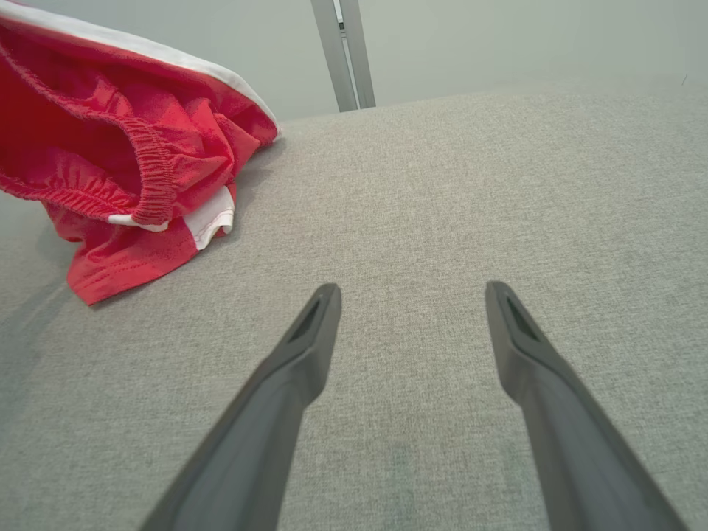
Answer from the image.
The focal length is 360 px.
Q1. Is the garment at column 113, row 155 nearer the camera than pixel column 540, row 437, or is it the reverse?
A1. Pixel column 540, row 437

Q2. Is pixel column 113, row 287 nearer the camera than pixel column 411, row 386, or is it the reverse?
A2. Pixel column 411, row 386

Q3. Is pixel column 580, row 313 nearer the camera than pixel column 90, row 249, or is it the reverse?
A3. Pixel column 580, row 313

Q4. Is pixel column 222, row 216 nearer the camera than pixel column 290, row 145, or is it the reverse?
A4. Pixel column 222, row 216

